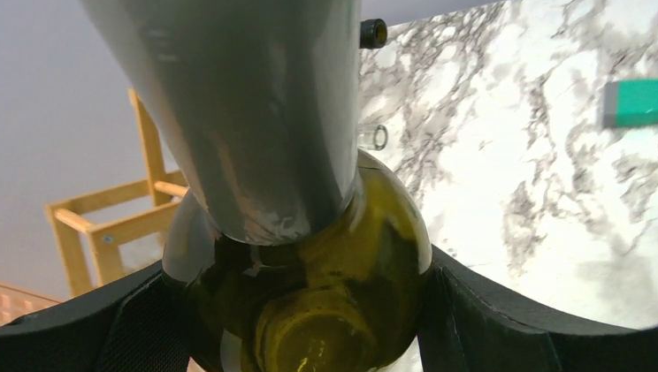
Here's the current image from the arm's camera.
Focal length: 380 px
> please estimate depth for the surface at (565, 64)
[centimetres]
44.4
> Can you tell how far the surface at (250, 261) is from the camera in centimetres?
8.5
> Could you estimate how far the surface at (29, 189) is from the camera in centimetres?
49.6
